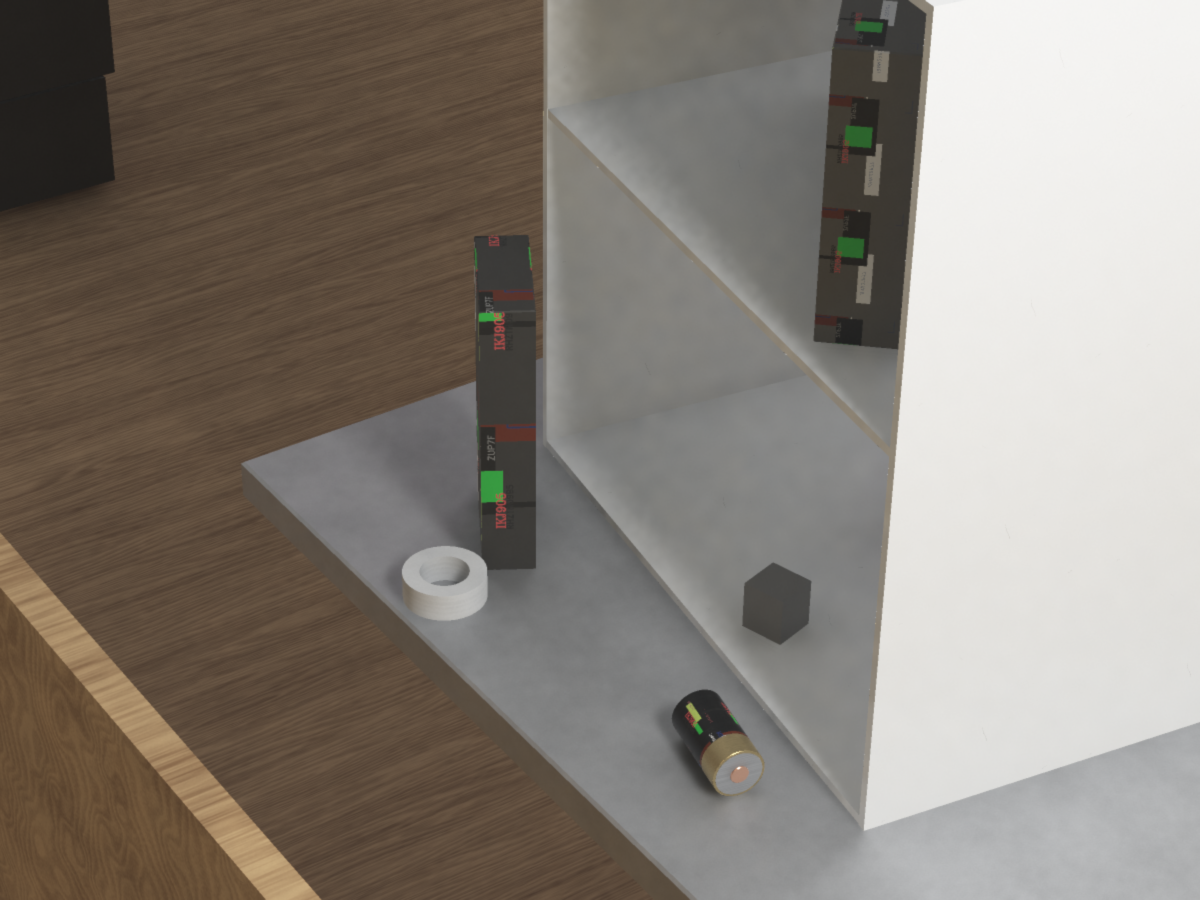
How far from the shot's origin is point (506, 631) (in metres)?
1.77

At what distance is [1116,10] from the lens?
137.9cm

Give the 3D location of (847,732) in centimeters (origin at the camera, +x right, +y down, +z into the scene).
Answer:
(14.8, 16.9, 167.8)

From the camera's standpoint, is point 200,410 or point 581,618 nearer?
point 581,618

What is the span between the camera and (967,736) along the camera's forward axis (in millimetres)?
1611

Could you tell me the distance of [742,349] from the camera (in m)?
1.97

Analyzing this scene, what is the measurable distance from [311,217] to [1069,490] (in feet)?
6.60

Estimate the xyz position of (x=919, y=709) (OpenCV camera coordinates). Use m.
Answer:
(0.180, 0.146, 1.581)

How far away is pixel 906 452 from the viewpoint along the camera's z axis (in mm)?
1472

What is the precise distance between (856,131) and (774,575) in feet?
1.19

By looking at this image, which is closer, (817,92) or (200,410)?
(817,92)

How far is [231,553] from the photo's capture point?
285.2 cm

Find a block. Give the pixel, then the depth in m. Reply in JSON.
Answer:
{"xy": [776, 603], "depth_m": 1.733}

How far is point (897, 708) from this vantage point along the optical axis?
157.2cm

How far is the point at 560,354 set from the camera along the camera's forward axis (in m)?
1.90

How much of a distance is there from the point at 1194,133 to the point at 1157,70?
0.05m

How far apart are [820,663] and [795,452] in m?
0.23

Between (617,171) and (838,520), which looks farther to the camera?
(838,520)
